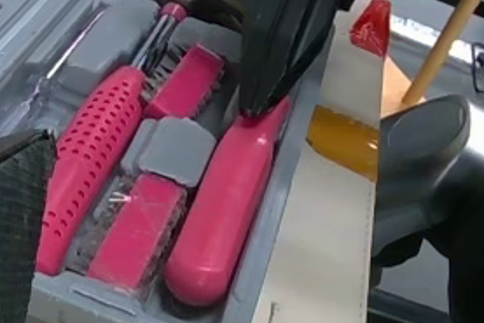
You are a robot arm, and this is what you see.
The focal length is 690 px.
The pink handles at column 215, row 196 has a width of 22 millimetres.
